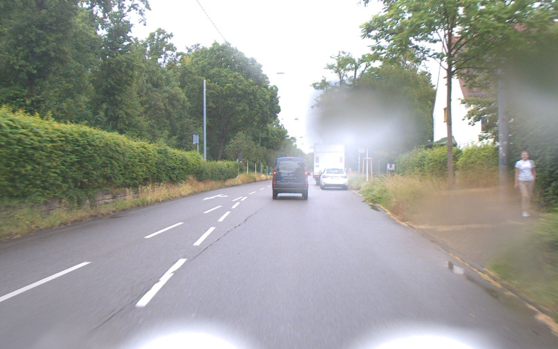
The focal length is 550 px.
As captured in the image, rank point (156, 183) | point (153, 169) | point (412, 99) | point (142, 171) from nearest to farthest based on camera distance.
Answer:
point (142, 171), point (153, 169), point (156, 183), point (412, 99)

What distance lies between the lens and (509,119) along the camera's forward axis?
17798 mm

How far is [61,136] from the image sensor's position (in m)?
14.9

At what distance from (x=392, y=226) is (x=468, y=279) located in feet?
20.9

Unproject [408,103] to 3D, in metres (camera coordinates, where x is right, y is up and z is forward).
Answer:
(13.73, 7.13, 57.56)

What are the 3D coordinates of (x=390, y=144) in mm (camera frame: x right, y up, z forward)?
(12061, 3128, 58987)

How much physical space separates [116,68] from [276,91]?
1616 inches

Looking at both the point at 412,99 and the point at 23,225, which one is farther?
the point at 412,99

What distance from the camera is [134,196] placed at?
850 inches

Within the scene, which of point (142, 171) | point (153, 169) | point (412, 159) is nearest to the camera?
point (142, 171)

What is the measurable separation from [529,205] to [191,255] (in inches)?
388

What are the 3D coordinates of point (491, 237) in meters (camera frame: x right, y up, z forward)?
(4.41, -1.25, 11.29)

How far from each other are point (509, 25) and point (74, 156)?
11784 mm

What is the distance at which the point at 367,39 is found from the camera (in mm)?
14017

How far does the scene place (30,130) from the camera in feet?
43.4

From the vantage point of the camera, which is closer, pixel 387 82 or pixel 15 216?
pixel 15 216

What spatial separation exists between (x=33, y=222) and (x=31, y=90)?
1194cm

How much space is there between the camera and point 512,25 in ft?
40.3

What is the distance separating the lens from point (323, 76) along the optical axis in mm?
72560

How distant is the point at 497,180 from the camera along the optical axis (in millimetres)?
19755

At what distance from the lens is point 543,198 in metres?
15.7

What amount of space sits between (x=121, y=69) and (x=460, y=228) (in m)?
32.4

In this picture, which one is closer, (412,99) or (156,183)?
(156,183)
